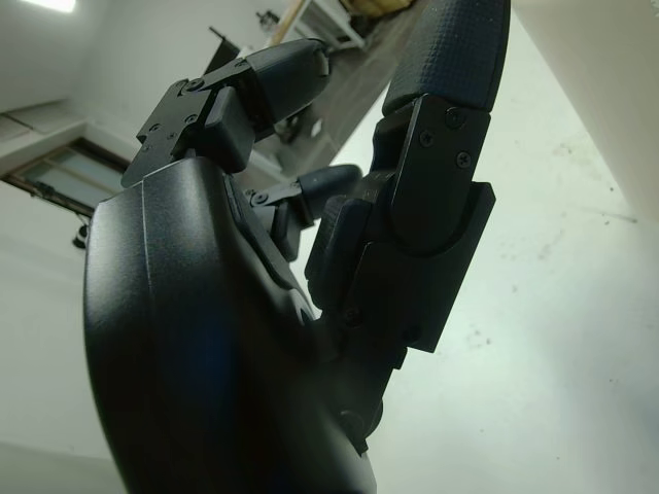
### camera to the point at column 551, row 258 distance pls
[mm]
approx. 147 millimetres

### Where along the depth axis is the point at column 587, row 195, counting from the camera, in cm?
approx. 14.6 centimetres

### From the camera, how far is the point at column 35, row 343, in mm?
approx. 1287 millimetres

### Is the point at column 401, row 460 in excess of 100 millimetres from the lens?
yes

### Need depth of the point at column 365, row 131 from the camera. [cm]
approx. 35.8 centimetres

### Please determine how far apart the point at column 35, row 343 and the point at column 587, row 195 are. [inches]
approx. 72.1 inches

